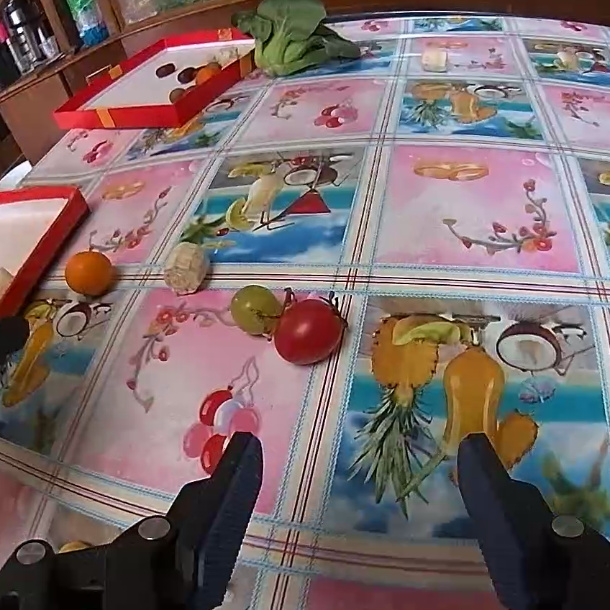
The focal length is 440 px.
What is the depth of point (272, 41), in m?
0.421
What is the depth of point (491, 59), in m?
0.433
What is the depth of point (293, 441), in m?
0.195
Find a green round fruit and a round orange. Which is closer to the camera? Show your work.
Green round fruit: at (256, 311), depth ≈ 21.8 cm
Round orange: at (88, 272), depth ≈ 25.5 cm
Comparison: 21.8 < 25.5
Closer to the camera: green round fruit
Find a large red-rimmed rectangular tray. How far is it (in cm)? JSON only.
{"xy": [16, 229], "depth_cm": 34.2}
